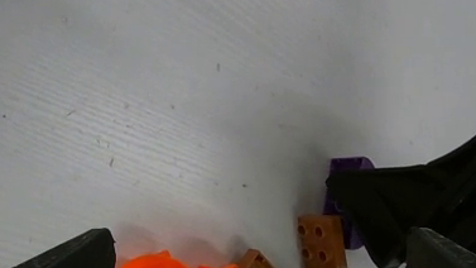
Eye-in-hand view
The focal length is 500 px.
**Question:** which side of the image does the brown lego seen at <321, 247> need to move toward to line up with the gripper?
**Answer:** left

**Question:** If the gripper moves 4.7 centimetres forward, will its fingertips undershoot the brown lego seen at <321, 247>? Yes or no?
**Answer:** yes

